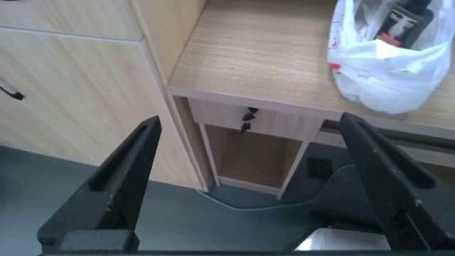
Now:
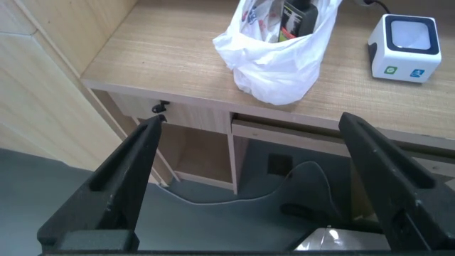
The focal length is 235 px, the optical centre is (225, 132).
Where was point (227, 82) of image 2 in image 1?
[327, 90]
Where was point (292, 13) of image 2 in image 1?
[404, 17]
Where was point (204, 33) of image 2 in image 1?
[287, 37]
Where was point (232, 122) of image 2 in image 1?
[320, 130]
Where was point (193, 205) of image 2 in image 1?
[235, 211]
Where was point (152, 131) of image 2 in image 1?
on the gripper
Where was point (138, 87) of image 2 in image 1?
[234, 94]
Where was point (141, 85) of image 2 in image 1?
[237, 93]
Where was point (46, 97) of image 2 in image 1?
[120, 103]
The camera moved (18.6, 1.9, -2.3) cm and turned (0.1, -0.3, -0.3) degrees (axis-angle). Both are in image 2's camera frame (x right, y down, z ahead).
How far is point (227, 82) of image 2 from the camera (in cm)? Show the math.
In image 1: (327, 90)
Lens distortion: small
Without the rotation = (327, 90) rotated by (-0.1, 0.3, 0.3) degrees = (329, 91)
Shift in x = 329 - 227 = 102 px
Pixels from centre = 329 - 225 = 104 px
Depth = (focal length * move right - pixels from centre * move ahead) / shift = (235 * 18.6 - 104 * (-2.3)) / 102 = (4371 - (-239.2)) / 102 = 4610.2 / 102 = 45.2 cm
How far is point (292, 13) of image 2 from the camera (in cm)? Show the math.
In image 1: (404, 17)
Lens distortion: small
Without the rotation = (404, 17) rotated by (-0.1, 0.3, 0.3) degrees = (406, 18)
Shift in x = 406 - 292 = 114 px
Pixels from centre = 406 - 225 = 181 px
Depth = (focal length * move right - pixels from centre * move ahead) / shift = (235 * 18.6 - 181 * (-2.3)) / 114 = (4371 - (-416.3)) / 114 = 4787.3 / 114 = 42.0 cm
